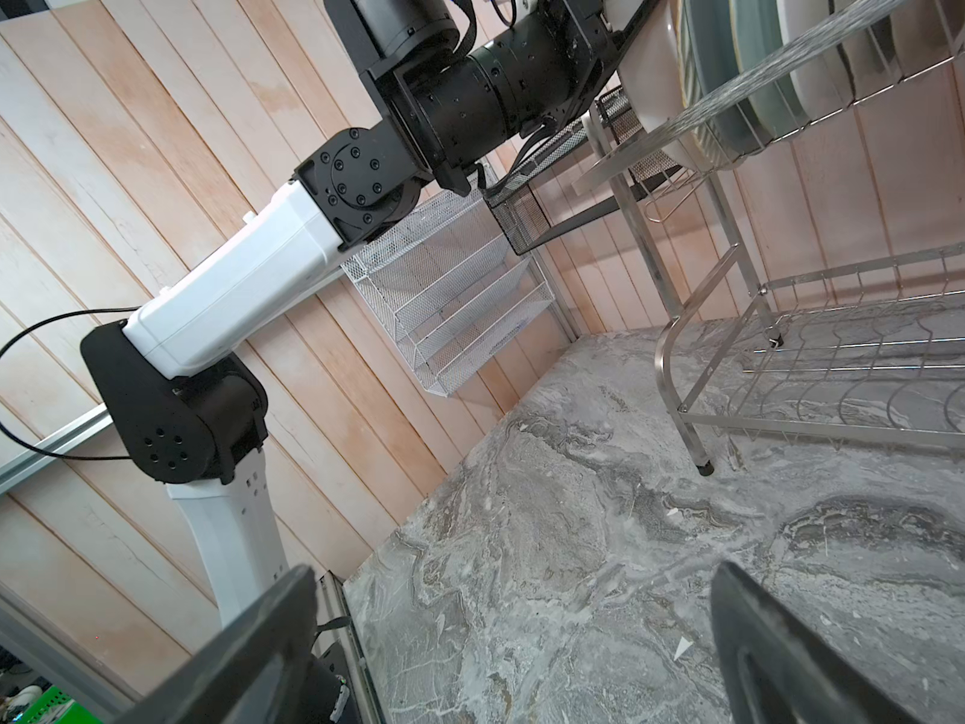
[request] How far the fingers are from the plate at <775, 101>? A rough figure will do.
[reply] 317 mm
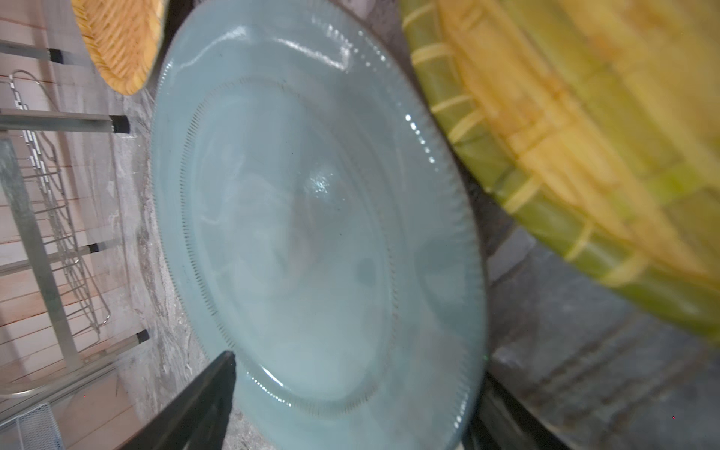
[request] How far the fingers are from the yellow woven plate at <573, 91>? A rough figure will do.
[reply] 101 mm
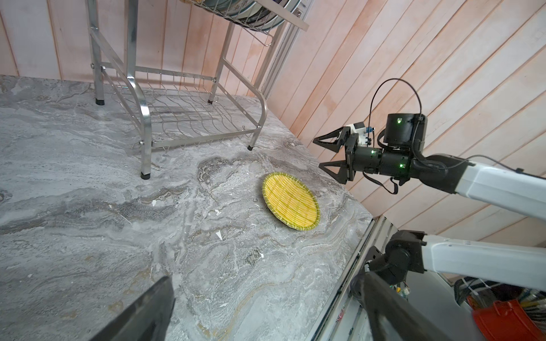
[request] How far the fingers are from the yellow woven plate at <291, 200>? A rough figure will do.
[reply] 428 mm
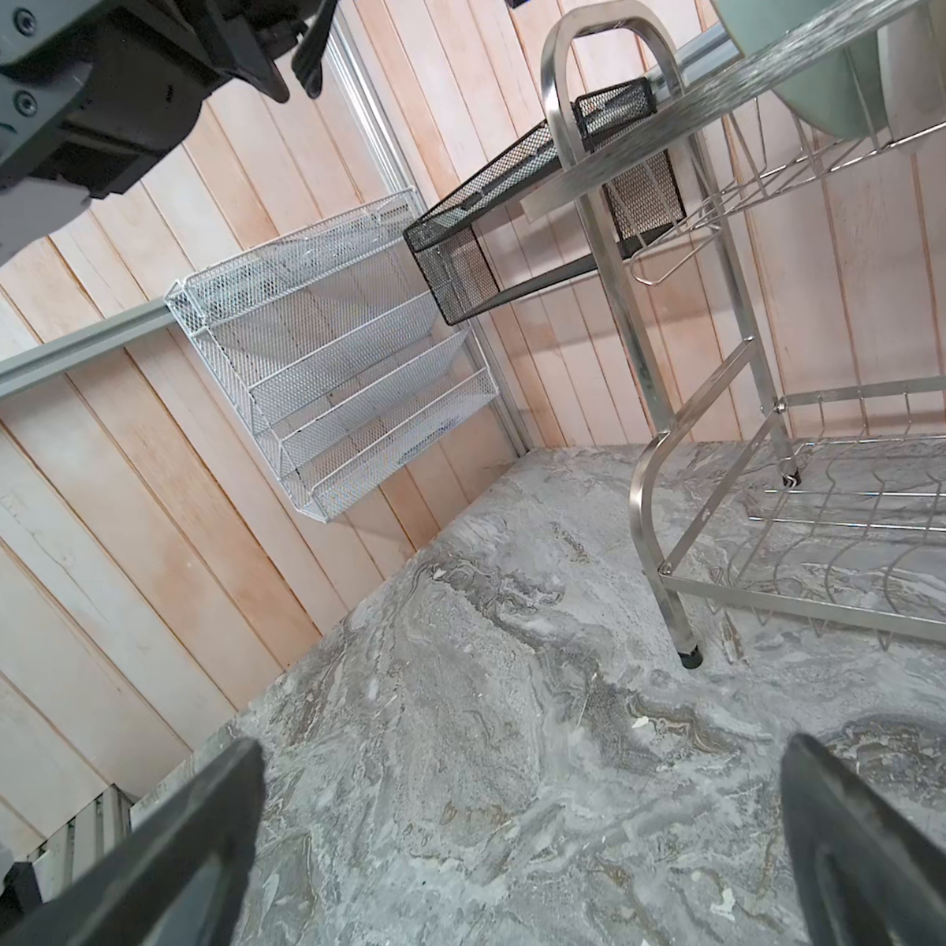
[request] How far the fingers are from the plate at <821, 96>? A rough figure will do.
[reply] 258 mm
